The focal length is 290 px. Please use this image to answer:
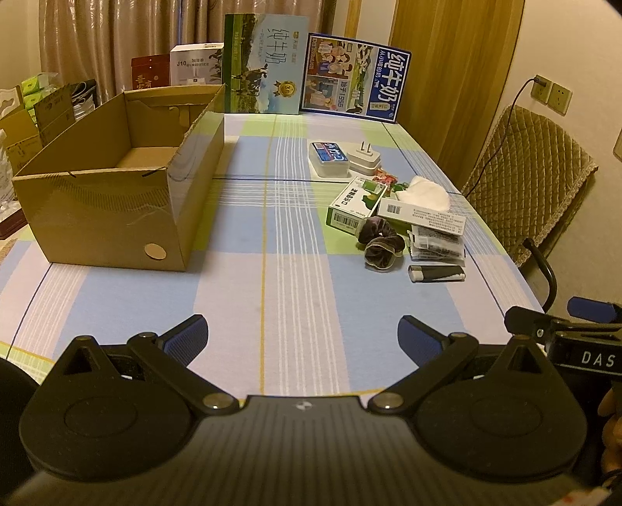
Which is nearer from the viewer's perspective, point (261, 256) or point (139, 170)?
point (139, 170)

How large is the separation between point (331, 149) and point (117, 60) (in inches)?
61.67

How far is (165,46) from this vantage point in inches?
47.17

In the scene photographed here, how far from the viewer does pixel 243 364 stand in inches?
9.41

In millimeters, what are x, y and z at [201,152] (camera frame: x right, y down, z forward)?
(-132, -122, 345)

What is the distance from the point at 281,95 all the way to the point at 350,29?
0.624m

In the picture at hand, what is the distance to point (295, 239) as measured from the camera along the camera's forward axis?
0.370m

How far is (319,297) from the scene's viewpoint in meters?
0.305

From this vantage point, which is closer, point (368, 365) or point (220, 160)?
point (368, 365)

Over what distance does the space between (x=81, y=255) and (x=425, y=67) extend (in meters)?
0.992

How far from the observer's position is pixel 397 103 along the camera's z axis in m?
0.730

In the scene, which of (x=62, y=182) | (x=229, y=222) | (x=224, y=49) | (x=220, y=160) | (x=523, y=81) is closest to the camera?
(x=62, y=182)

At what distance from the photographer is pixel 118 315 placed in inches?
9.87

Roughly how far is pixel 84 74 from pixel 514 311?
2106mm

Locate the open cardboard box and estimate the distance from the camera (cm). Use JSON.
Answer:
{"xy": [117, 187], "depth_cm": 22.1}

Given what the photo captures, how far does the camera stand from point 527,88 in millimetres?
670

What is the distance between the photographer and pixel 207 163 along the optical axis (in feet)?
1.304

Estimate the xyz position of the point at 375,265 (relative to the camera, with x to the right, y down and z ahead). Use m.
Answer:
(0.086, 0.022, 0.339)
